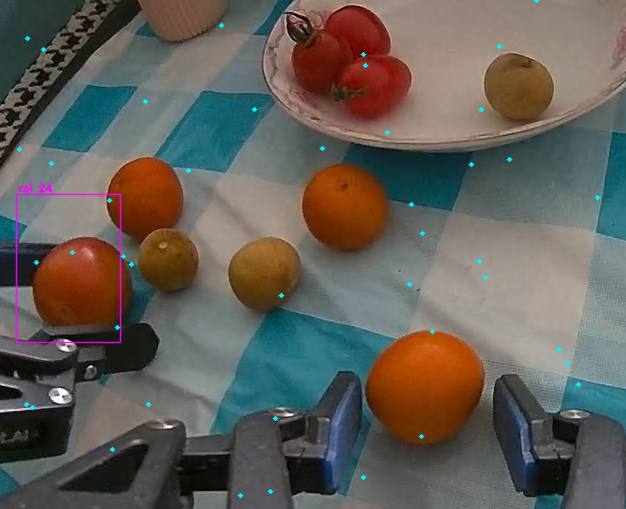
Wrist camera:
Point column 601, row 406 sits 143 mm from the camera.
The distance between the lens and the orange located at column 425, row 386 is 127 mm.
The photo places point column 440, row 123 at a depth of 221 mm.
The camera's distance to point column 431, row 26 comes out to 263 mm.
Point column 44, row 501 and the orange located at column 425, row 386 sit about 89 mm from each other.
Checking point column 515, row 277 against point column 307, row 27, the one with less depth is point column 515, row 277.
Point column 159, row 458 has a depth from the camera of 81 mm.
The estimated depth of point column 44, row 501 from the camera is 65 mm.
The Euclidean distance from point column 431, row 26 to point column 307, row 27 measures 74 mm.
